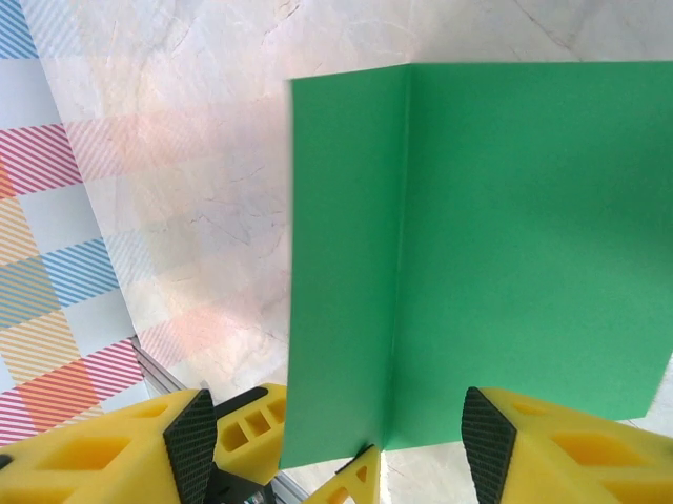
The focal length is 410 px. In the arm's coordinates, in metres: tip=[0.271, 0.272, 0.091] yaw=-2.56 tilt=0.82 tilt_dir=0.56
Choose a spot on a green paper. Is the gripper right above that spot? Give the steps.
Green paper: at (482, 242)
Going straight down, the gripper lands at: (505, 285)
Offset right in the picture ≈ -0.011 m
Offset up in the picture ≈ 0.014 m
Picture right, in the arm's axes = (cos(yaw), sin(yaw)) = (cos(-2.56), sin(-2.56)) = (-0.836, -0.549)
Picture up, in the arm's axes = (-sin(yaw), cos(yaw)) = (0.549, -0.836)
Move = offset right × picture right + offset up × picture up = -0.011 × (-0.836, -0.549) + 0.014 × (0.549, -0.836) = (0.017, -0.006) m
New position = tip + move = (0.271, 0.272) + (0.017, -0.006) = (0.288, 0.266) m
Distance to move = √(0.017² + (-0.006)²) = 0.018 m
Lined up (within 0.02 m)? 0.018 < 0.02, so yes
